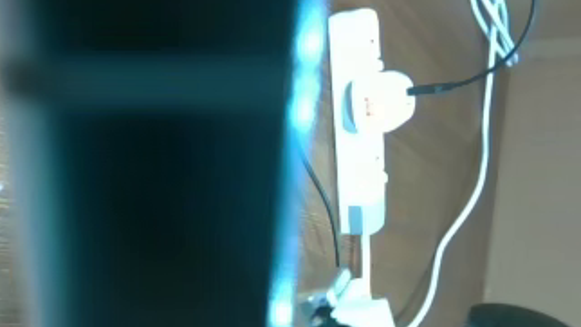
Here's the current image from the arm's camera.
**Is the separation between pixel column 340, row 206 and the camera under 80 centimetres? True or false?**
true

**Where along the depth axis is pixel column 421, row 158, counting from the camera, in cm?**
73.2 centimetres

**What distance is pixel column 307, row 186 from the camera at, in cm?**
52.4 centimetres

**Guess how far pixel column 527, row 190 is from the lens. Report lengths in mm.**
946 millimetres

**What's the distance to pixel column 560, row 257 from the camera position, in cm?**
91.0 centimetres

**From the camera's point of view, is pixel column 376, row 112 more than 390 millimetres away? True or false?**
true

